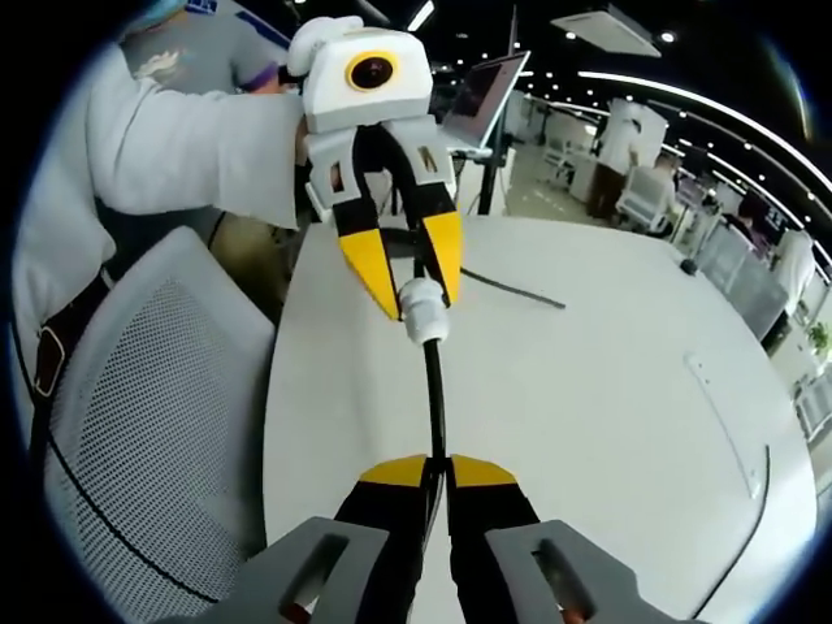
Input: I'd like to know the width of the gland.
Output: around 2.1 cm
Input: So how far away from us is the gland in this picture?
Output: around 12.3 cm
